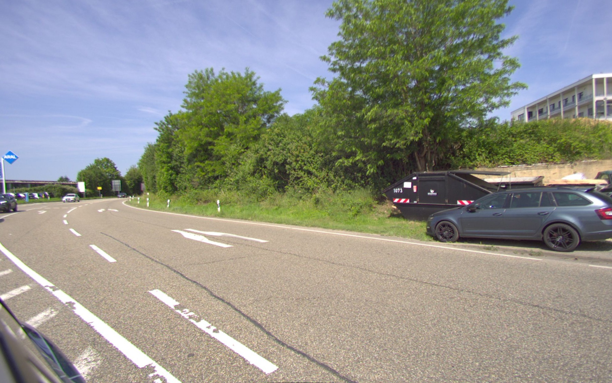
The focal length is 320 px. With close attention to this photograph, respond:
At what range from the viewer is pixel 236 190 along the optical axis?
25.4m

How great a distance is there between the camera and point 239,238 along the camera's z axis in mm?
10817

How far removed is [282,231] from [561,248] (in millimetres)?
8505

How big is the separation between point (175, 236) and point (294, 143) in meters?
10.7

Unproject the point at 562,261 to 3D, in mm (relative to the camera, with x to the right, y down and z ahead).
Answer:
(5486, 1444, 6691)

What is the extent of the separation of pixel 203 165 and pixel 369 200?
1870cm

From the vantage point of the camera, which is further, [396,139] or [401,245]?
[396,139]

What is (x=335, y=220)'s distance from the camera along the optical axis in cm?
1491

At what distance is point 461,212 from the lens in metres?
9.08

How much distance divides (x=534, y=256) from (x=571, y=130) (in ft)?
38.6

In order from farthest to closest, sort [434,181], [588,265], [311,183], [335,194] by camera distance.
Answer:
[311,183], [335,194], [434,181], [588,265]

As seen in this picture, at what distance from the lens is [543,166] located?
1539 centimetres

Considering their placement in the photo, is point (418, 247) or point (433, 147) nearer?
point (418, 247)

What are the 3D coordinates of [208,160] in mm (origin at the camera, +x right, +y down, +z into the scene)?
(-8830, -2791, 30424)

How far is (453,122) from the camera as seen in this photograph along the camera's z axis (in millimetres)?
14492

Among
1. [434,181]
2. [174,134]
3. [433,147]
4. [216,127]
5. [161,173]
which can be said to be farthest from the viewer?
[161,173]

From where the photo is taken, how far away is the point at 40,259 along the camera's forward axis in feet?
24.7

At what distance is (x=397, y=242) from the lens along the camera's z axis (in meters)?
9.28

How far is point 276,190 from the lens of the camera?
22133 mm

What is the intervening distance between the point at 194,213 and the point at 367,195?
12.5m

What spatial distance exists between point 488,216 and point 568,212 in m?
1.66

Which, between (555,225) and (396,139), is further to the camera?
(396,139)

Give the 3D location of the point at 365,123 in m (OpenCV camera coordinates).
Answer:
(3.41, -3.46, 16.92)
